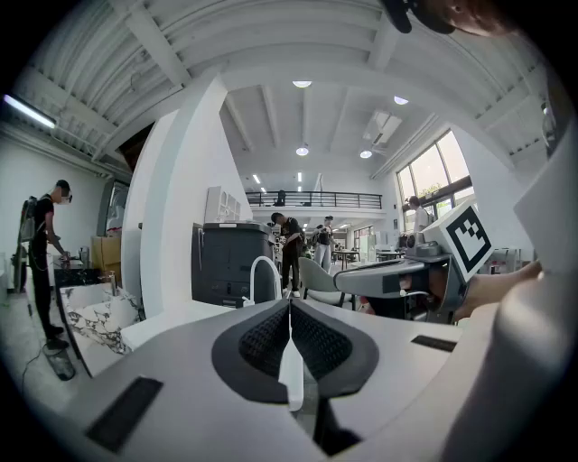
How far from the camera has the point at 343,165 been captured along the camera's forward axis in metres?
6.024

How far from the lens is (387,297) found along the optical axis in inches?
4.65

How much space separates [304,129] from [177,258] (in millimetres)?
6079

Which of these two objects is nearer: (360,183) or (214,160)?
(214,160)

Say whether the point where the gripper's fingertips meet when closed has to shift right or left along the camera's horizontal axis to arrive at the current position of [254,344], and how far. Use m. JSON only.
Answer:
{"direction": "left", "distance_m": 0.027}

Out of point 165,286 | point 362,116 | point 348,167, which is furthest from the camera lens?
point 348,167

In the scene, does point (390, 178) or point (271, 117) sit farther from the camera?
point (390, 178)

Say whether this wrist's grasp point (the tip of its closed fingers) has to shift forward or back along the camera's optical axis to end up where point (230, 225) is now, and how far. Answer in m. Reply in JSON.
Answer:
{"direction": "forward", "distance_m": 0.789}

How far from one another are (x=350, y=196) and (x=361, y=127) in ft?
10.400

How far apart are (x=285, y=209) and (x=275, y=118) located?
3.933m

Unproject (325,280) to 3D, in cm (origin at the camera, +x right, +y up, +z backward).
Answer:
(29.1, -37.3, -100.5)

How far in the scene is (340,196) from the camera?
6.353m

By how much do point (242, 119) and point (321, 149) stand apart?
3.803 metres

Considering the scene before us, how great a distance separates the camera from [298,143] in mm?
5711

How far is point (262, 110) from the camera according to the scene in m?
4.017

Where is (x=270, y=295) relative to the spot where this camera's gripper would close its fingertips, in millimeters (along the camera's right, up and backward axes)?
(-145, -442, -893)

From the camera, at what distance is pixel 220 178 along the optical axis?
2.589 m

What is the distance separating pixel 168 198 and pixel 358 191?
732.9 centimetres

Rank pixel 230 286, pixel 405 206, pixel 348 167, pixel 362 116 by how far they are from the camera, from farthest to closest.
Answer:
pixel 348 167 > pixel 405 206 > pixel 362 116 > pixel 230 286

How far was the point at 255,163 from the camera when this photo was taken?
604.3 centimetres

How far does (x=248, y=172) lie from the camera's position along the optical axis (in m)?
6.140

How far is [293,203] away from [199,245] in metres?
5.765

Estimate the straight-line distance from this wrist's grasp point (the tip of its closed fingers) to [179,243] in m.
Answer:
0.850

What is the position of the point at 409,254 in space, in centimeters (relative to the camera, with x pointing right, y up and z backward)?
(16.5, -3.0, -14.7)

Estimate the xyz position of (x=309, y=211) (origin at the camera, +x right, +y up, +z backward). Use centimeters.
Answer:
(101.8, 99.1, -641.8)

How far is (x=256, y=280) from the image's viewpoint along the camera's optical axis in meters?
0.937

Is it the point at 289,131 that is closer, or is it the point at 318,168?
the point at 289,131
